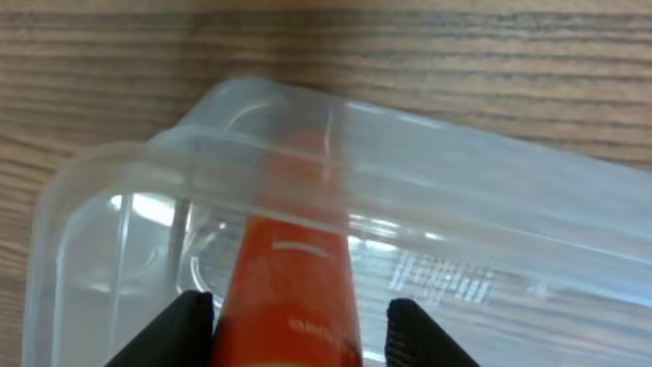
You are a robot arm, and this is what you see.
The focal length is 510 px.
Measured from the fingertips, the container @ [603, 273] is 171 mm away.
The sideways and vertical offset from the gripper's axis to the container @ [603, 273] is 126 mm to the right and 69 mm down.
